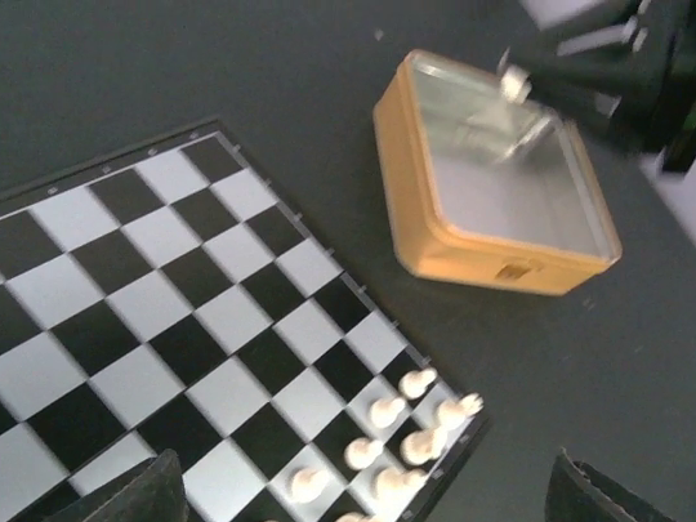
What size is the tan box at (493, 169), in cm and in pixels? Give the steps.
Physical span ≈ 19.7 cm
Edge pixels: (477, 69), (514, 289)
Apparent span = √((514 - 477)² + (289 - 69)²) = 223 px
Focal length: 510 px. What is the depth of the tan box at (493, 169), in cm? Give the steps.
Distance = focal length · physical span / apparent span = 510 · 19.7 / 223 = 45.1 cm
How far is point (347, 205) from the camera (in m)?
0.382
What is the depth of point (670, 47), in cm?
21.5
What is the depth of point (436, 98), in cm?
44.9
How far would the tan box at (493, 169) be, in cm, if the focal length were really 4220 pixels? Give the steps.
Distance = focal length · physical span / apparent span = 4220 · 19.7 / 223 = 372.8 cm
